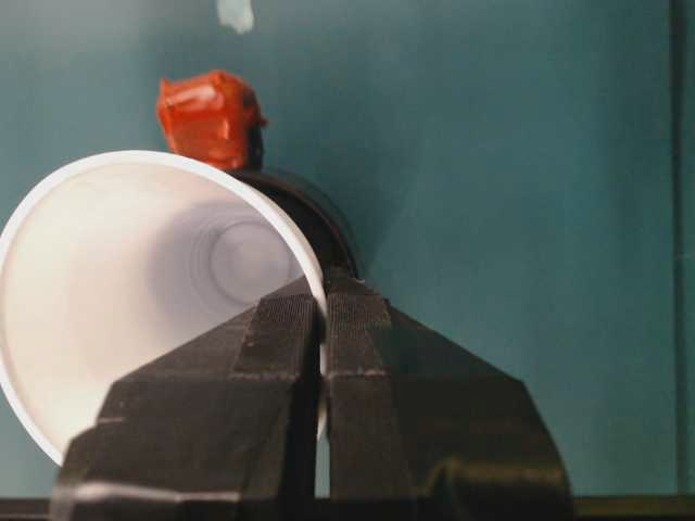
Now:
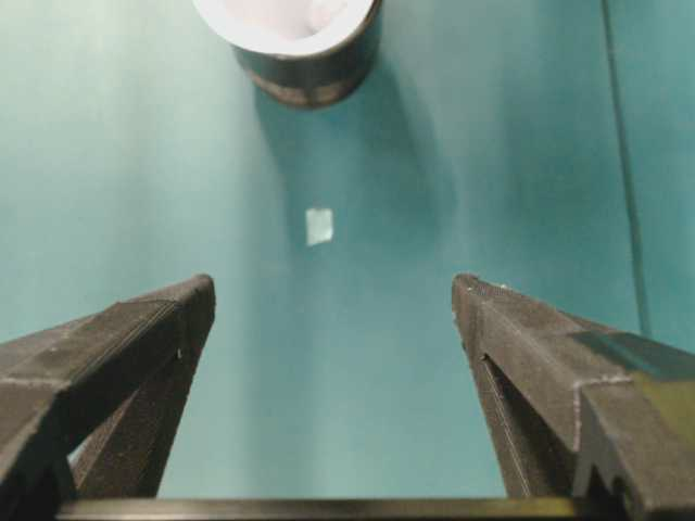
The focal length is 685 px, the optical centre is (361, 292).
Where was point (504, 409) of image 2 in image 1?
on the gripper
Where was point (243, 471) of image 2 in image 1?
out of view
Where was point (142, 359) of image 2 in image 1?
on the gripper
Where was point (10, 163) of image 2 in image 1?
out of view
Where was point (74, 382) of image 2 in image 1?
on the gripper
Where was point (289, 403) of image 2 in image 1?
out of view
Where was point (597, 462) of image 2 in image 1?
on the gripper
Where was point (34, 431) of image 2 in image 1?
on the gripper
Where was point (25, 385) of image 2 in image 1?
on the gripper
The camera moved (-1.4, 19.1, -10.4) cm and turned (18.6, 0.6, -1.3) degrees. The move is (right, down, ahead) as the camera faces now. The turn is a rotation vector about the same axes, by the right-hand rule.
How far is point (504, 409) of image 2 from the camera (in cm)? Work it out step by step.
Match in image 1: it moves with the camera, so can't triangulate
Depth ≈ 10.6 cm
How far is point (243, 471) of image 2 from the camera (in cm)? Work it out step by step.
Match in image 1: out of view, so can't triangulate
Depth ≈ 31.5 cm
